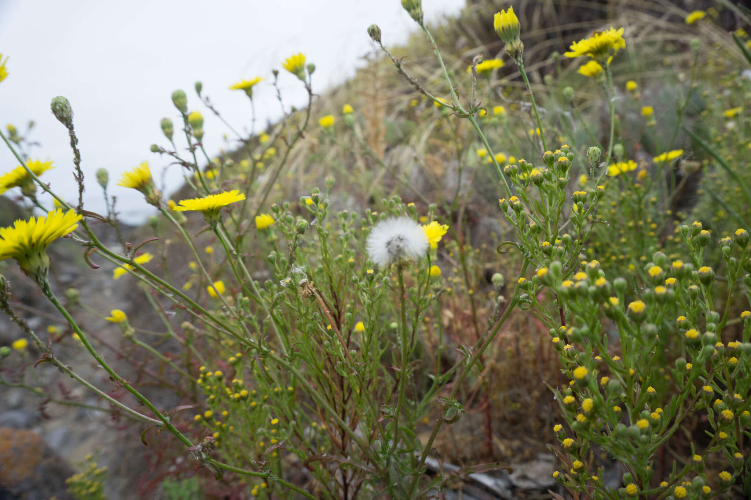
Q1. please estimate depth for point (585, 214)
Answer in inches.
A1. about 9.1 inches

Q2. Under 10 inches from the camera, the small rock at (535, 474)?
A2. nope

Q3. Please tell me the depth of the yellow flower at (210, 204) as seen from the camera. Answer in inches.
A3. about 9.9 inches

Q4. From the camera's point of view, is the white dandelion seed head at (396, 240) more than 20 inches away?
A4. nope

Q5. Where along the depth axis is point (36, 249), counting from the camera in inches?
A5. about 8.6 inches

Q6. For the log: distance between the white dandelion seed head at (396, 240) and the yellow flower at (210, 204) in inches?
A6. about 4.1 inches

